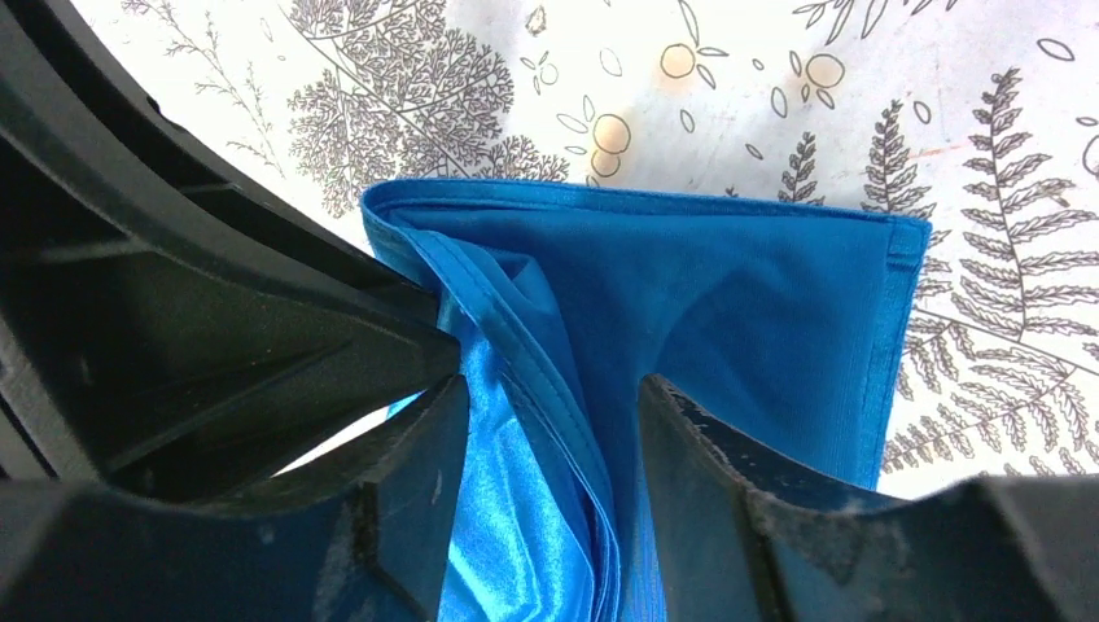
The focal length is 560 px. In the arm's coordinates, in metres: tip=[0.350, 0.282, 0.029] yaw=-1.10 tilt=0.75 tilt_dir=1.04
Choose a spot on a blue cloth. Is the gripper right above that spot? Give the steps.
Blue cloth: at (604, 285)
Going straight down, the gripper lands at: (551, 386)
Gap right in the picture ~ 0.008 m
Gap up in the picture ~ 0.024 m
Picture right, in the arm's axes = (cos(yaw), sin(yaw)) = (cos(-1.10), sin(-1.10)) = (0.454, -0.891)
Picture up, in the arm's axes = (-sin(yaw), cos(yaw)) = (0.891, 0.454)
Move = gap right * picture right + gap up * picture up = 0.008 * (0.454, -0.891) + 0.024 * (0.891, 0.454) = (0.025, 0.004) m
Target = tip + move = (0.350, 0.282) + (0.025, 0.004) = (0.375, 0.286) m
Distance to move = sqrt(0.025**2 + 0.004**2) = 0.025 m
Lined up (within 0.02 m)? 0.025 >= 0.02, so no
